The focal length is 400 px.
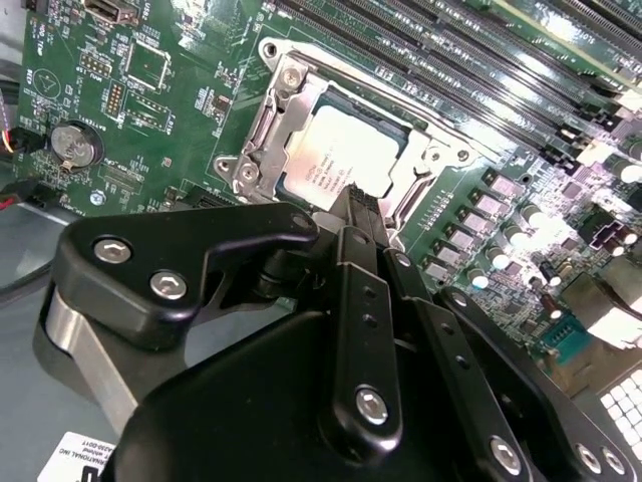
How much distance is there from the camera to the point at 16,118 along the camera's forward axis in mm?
186

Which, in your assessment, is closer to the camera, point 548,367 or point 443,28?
point 443,28

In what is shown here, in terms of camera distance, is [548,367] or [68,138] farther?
[548,367]

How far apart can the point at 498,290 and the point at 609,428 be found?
0.078 metres

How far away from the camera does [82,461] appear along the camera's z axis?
0.413 ft

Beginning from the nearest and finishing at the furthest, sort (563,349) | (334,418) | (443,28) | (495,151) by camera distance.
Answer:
(334,418) < (443,28) < (495,151) < (563,349)

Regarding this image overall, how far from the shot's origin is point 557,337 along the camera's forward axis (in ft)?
0.708

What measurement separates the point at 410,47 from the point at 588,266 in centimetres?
14.1

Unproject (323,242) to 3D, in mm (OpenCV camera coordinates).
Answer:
(1, 1, 120)

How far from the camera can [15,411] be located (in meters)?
0.128

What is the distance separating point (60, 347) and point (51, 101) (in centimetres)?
15.2

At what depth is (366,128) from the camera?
6.55 inches

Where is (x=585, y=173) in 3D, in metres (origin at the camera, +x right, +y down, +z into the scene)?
(0.107, -0.026, 0.158)

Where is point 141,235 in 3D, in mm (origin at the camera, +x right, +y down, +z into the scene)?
(-36, -1, 81)

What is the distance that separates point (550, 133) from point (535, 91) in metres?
0.019

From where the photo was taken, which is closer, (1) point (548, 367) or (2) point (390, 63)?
(2) point (390, 63)

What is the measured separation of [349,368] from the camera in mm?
69

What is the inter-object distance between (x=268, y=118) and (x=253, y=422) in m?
0.134

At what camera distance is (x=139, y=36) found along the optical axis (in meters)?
0.163

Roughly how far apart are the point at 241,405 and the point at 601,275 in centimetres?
20.5

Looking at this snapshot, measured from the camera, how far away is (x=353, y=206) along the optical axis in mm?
148

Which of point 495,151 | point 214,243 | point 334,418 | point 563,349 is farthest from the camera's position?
point 563,349

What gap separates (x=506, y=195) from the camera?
178 mm
